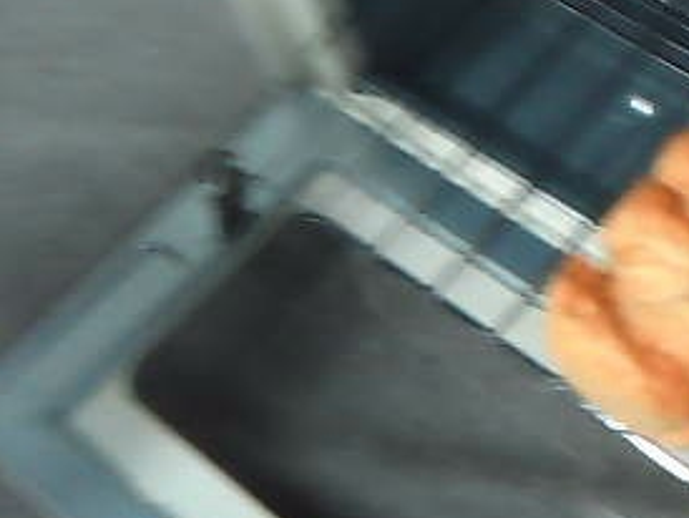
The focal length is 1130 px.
Q1. Next: pixel 624,398 or pixel 458,393, which is closer to the camera?
(A) pixel 624,398
(B) pixel 458,393
A1. A

Q2. Depth-wise, which is further back, pixel 277,126 or pixel 514,212?
(A) pixel 277,126
(B) pixel 514,212
A2. A

Q3. Range to pixel 333,285?
(A) 10 inches
(B) 4 inches
(C) 17 inches
(D) 6 inches
A3. C

Q4. Distance from camera to pixel 265,323: does it exceed 38 inches?
(A) No
(B) Yes
A4. A

Q5. Let me check the distance from pixel 225,330 to pixel 458,393.
(A) 4 inches
(B) 6 inches
(C) 11 inches
A5. A

Q6. What distance separates pixel 225,330 from the camera?
(A) 44 inches
(B) 27 inches
(C) 10 inches
(D) 17 inches
A6. D

